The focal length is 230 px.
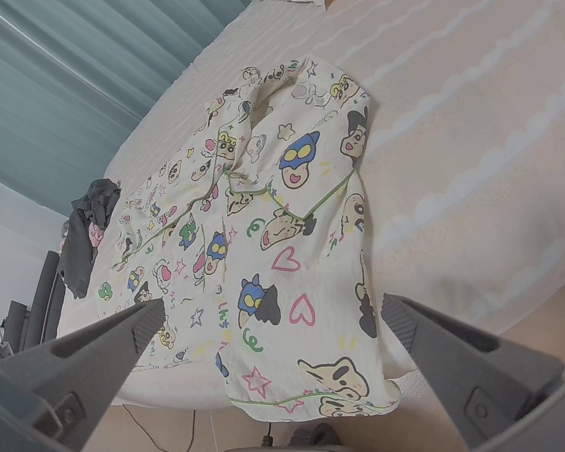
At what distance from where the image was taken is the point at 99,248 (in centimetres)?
67.1

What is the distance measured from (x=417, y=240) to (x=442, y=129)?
9.5 centimetres

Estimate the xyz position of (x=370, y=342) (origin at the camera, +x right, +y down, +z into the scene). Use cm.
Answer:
(5.9, 7.8, 14.5)

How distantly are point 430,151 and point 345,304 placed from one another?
132mm

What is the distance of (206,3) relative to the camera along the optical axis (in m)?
0.994

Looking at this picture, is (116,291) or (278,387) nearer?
(278,387)

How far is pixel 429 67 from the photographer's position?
0.576 feet

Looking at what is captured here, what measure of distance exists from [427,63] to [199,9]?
1.603 meters

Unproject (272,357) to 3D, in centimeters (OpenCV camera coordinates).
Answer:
(-0.7, 10.5, 17.6)

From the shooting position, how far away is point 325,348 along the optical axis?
15.5 centimetres

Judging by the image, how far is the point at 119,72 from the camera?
1.151 m

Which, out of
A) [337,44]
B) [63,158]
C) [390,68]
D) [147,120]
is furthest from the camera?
[63,158]

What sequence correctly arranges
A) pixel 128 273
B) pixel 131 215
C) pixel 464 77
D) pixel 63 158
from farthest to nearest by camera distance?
pixel 63 158 > pixel 131 215 > pixel 128 273 > pixel 464 77

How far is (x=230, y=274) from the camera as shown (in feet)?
0.749

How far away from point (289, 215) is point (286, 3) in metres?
0.709

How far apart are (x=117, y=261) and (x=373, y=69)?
24.12 inches

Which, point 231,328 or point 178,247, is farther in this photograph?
point 178,247

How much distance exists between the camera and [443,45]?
0.171 m

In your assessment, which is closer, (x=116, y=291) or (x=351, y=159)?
(x=351, y=159)

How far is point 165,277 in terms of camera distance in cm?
31.7

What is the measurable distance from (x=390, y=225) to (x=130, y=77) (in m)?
1.865

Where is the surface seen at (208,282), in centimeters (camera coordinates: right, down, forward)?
(-8.0, 6.4, 24.8)

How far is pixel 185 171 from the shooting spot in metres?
0.413
